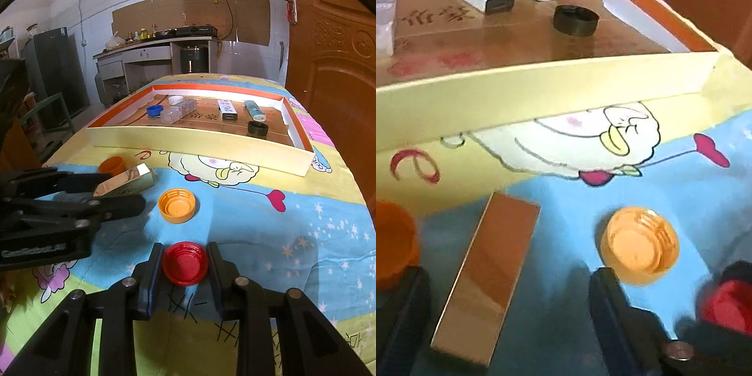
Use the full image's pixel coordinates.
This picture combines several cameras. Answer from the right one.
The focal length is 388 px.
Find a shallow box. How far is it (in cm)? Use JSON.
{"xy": [420, 123], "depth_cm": 15.7}
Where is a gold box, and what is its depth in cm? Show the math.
Pixel: (489, 279)
Opposite edges: (459, 269), (515, 288)
Span in the image = sqrt((515 - 459)^2 + (288 - 269)^2) = 59 px
Physical span ≈ 1.8 cm
Depth = focal length * physical span / span in the image = 388 * 1.8 / 59 = 11.8 cm
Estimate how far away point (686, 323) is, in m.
0.130
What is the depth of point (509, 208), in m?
0.133
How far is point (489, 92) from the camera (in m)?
0.162
